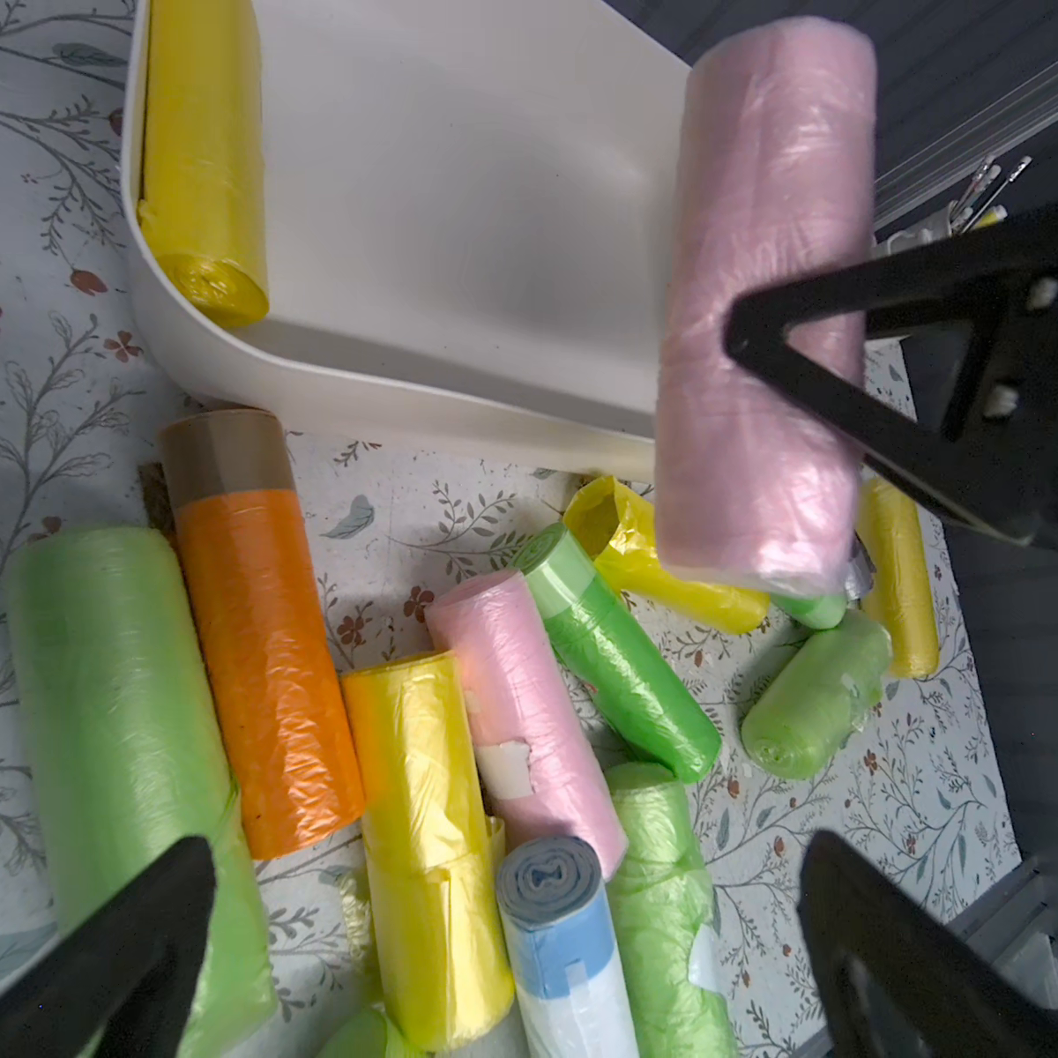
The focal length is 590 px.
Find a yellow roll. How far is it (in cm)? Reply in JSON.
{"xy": [428, 839], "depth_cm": 21.8}
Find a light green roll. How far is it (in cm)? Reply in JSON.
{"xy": [135, 784], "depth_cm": 17.1}
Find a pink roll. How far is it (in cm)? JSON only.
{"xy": [758, 475], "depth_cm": 15.6}
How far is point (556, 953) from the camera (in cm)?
21.4
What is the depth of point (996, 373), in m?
0.115
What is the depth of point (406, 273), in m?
0.313
